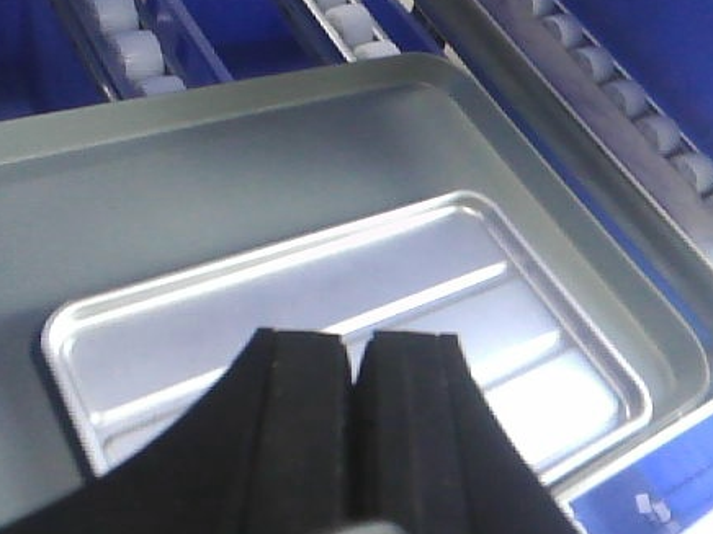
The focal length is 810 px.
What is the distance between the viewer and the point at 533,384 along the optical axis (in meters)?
0.357

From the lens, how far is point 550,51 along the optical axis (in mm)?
507

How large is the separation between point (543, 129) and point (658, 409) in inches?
7.61

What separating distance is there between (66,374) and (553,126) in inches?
12.70

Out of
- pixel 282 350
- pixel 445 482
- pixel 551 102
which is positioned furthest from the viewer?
pixel 551 102

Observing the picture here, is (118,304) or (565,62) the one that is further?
(565,62)

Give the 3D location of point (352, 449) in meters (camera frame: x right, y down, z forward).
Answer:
(0.000, 0.020, 0.089)

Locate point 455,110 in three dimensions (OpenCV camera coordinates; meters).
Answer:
(0.057, -0.090, 0.460)

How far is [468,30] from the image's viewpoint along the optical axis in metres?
0.527

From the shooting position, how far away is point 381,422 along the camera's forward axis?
90 millimetres

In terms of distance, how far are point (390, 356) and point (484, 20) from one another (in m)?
0.459

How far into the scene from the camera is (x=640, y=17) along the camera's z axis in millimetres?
568

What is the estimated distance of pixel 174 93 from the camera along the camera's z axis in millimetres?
381

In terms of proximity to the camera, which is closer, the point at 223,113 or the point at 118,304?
the point at 118,304

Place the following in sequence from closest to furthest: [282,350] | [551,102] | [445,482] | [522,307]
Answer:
[445,482], [282,350], [522,307], [551,102]

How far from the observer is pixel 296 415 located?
9.1cm

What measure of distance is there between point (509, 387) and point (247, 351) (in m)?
0.263

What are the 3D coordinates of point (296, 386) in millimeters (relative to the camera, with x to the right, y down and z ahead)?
(-7, 14, 96)

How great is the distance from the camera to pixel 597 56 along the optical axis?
1.851 feet

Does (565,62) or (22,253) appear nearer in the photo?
(22,253)

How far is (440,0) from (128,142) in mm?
268

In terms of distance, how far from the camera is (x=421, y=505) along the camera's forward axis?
78mm

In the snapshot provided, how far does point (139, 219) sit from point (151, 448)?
27.6cm
